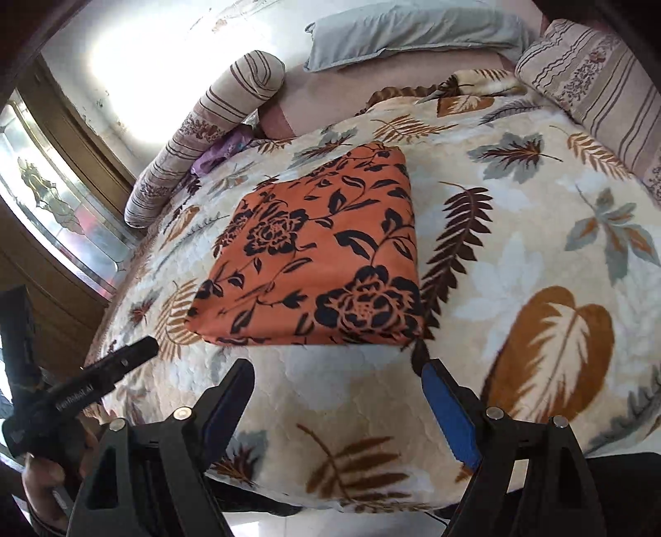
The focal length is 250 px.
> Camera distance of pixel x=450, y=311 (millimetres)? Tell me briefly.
The camera is separated from pixel x=450, y=311 by 193 mm.
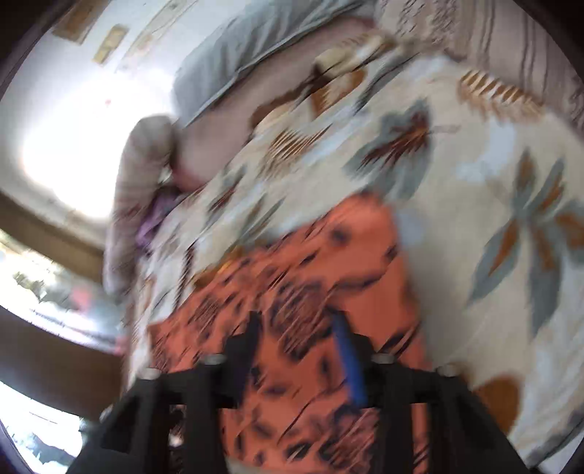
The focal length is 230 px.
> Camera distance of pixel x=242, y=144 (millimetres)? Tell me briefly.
The camera is separated from pixel x=242, y=144 by 540 mm.
